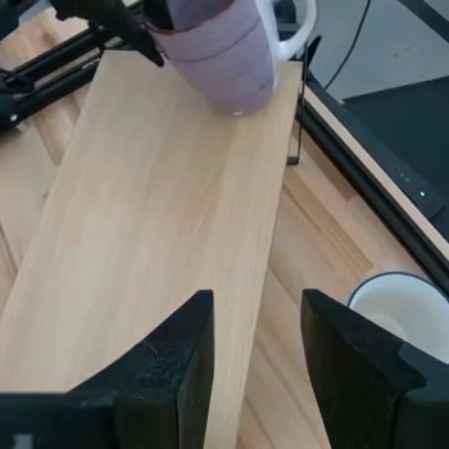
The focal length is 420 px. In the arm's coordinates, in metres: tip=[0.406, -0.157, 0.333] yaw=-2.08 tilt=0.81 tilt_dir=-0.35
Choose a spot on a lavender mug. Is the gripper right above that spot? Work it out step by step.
Lavender mug: pixel (223, 50)
Where the gripper would land: (287, 394)
Error right in the picture ~ -0.026 m
Error up in the picture ~ 0.205 m
Picture right, in the arm's axes = (cos(yaw), sin(yaw)) = (cos(-2.08), sin(-2.08)) = (-0.487, -0.873)
Picture up, in the arm's axes = (-sin(yaw), cos(yaw)) = (0.873, -0.487)
Move = error right * picture right + error up * picture up = -0.026 * (-0.487, -0.873) + 0.205 * (0.873, -0.487) = (0.192, -0.077) m
New position = tip + move = (0.406, -0.157) + (0.192, -0.077) = (0.598, -0.234) m
Distance to move = sqrt(0.192**2 + (-0.077)**2) = 0.207 m
Lined up (within 0.02 m)? 0.207 >= 0.02, so no
